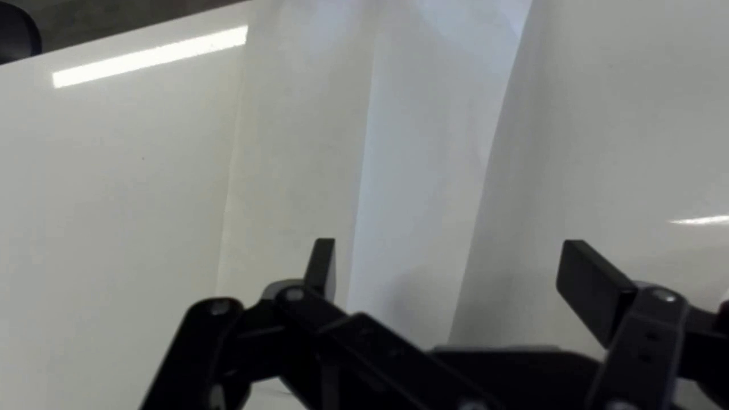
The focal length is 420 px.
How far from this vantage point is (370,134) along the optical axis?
221 mm

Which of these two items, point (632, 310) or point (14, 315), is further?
point (14, 315)

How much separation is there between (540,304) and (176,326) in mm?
204

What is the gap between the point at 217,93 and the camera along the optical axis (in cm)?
24.5

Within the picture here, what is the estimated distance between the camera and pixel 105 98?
264 millimetres

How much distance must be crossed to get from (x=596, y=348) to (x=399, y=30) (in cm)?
18.4

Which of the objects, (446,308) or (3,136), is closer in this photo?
(446,308)

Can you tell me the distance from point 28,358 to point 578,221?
13.50 inches

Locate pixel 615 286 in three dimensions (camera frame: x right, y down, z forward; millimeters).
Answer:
(74, 24, 125)

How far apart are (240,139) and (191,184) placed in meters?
0.041

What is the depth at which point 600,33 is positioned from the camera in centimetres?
19.8

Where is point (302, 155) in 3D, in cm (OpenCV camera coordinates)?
(-3.5, -2.8, 23.0)

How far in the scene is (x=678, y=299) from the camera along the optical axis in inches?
4.47

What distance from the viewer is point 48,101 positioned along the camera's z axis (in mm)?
274

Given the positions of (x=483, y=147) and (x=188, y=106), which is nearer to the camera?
(x=483, y=147)

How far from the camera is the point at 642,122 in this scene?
7.61 inches

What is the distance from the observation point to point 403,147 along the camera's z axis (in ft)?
0.713

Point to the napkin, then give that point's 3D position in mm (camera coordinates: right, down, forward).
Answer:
[424,171], at (30, -18, 214)
